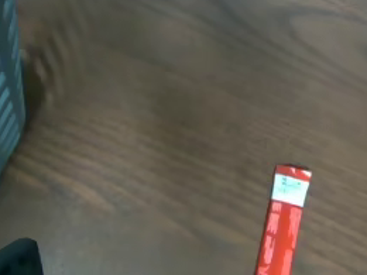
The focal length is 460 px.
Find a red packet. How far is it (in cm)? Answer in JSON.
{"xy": [277, 257], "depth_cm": 40.3}
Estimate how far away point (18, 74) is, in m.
0.302
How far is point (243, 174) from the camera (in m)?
0.428
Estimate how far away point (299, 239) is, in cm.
41.8
